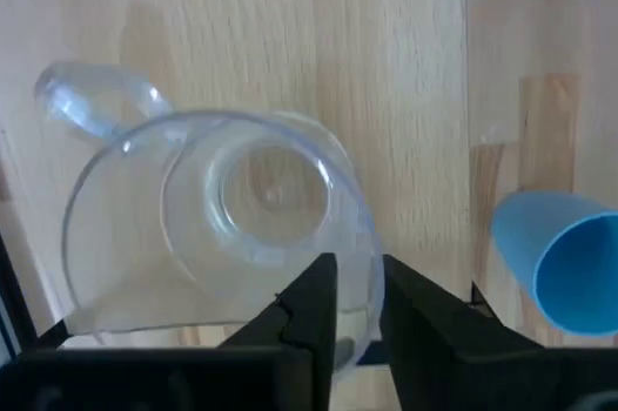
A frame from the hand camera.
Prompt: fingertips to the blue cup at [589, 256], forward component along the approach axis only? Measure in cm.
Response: ~13.5 cm

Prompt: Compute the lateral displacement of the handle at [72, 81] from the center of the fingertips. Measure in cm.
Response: 11.1 cm left

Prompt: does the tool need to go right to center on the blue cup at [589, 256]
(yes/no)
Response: yes

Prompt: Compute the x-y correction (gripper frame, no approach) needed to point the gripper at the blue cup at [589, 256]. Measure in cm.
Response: 17.3 cm right / 6.7 cm down

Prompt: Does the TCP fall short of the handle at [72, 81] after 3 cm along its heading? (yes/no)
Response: yes

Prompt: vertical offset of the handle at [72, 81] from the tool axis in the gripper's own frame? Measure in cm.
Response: 5.0 cm up

